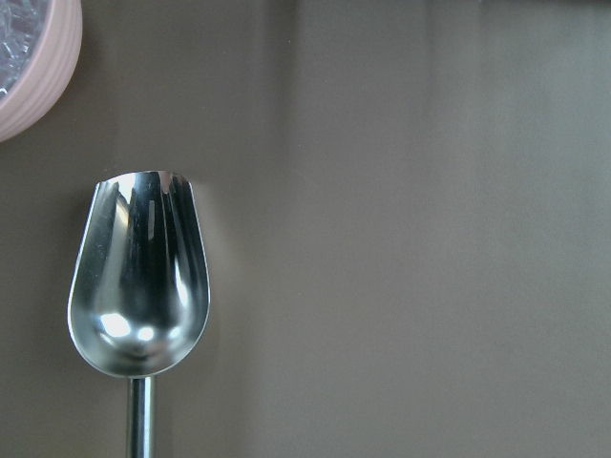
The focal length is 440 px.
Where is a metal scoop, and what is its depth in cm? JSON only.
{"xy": [138, 301], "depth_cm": 31.1}
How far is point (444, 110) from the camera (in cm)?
33.7
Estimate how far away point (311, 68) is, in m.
0.339
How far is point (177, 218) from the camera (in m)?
0.318
